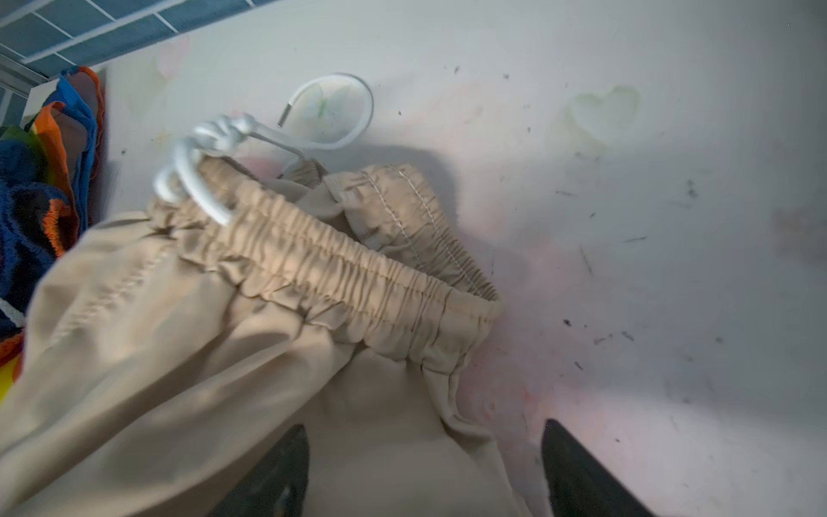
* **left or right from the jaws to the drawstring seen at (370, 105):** left
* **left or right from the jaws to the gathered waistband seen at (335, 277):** left
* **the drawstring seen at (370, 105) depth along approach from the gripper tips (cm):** 19
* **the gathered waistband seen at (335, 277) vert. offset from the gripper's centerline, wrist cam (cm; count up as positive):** 3
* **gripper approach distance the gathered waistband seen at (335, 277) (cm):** 5
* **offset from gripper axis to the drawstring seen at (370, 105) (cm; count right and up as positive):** [-3, 9]
